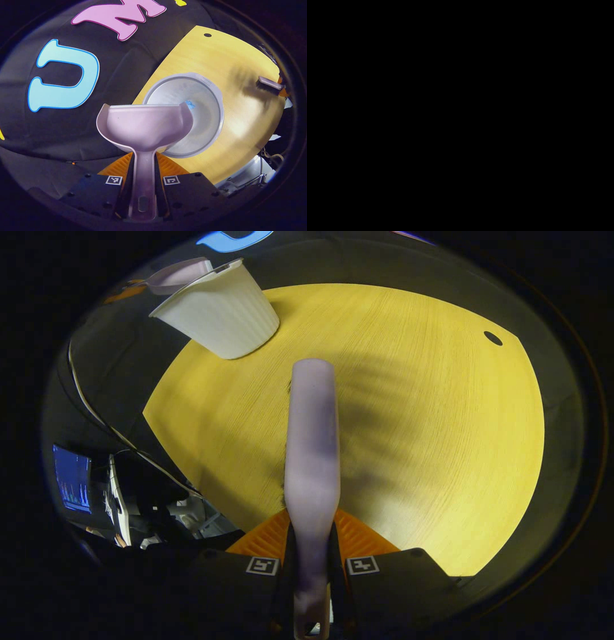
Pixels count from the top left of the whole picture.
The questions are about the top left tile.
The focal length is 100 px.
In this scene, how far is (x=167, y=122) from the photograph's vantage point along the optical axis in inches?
6.65

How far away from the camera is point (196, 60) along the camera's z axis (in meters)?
0.397

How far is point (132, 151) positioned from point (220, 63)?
19.97 inches

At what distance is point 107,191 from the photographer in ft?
0.156

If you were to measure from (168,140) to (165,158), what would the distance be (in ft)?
0.145

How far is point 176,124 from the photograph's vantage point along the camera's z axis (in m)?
0.170

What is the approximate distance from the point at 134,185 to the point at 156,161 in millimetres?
42

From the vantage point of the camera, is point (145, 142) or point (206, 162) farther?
point (206, 162)

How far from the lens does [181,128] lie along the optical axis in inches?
6.61

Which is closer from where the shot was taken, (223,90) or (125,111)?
(125,111)

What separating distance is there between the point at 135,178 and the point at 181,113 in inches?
5.36

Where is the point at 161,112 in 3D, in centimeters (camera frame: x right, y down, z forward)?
(1.3, -0.5, 17.1)

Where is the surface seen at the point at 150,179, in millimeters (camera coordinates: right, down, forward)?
(-1, 80, 92)

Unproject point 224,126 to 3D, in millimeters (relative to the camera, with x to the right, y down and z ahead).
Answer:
(292, 47, 344)

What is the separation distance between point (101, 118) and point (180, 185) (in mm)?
145

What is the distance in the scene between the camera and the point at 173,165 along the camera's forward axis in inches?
4.09

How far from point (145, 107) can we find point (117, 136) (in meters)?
0.069

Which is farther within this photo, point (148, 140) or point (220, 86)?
point (220, 86)

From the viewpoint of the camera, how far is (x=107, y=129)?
149 millimetres

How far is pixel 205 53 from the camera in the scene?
36.7cm

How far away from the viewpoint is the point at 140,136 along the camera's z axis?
0.512 feet

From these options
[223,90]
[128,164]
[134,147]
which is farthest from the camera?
[223,90]

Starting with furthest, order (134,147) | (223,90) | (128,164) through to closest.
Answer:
(223,90) → (134,147) → (128,164)
